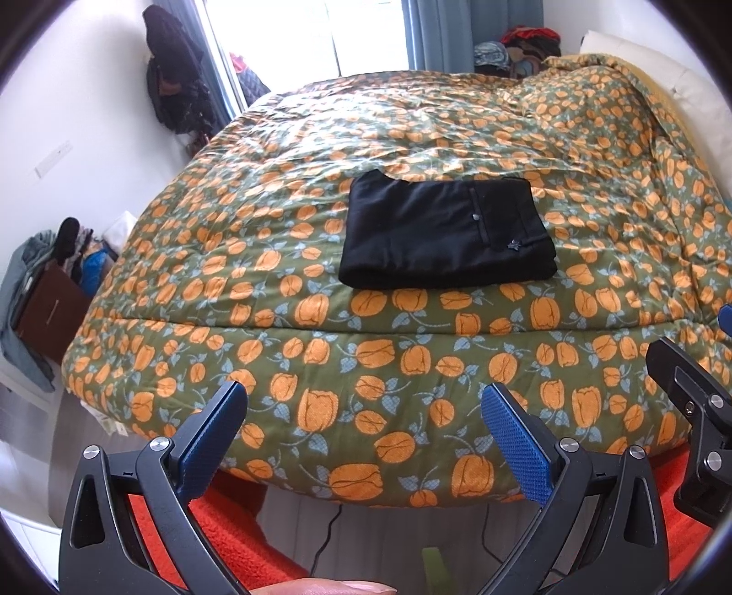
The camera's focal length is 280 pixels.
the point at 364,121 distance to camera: 0.779 m
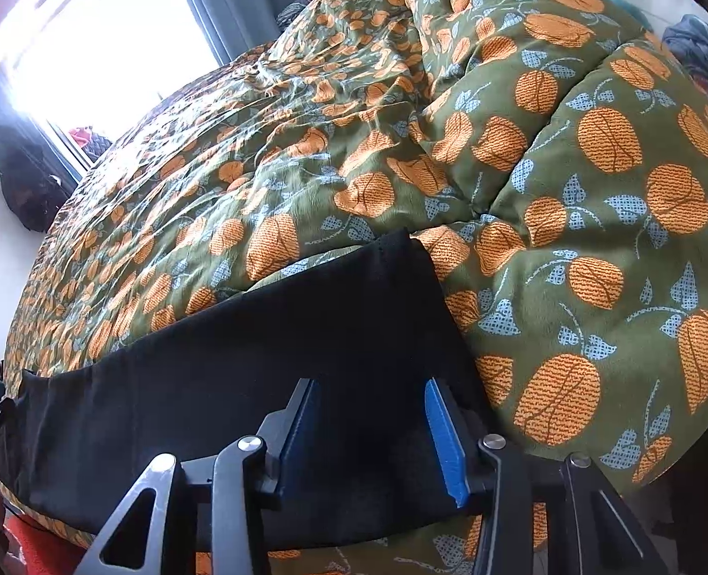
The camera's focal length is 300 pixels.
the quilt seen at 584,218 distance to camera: 0.117 m
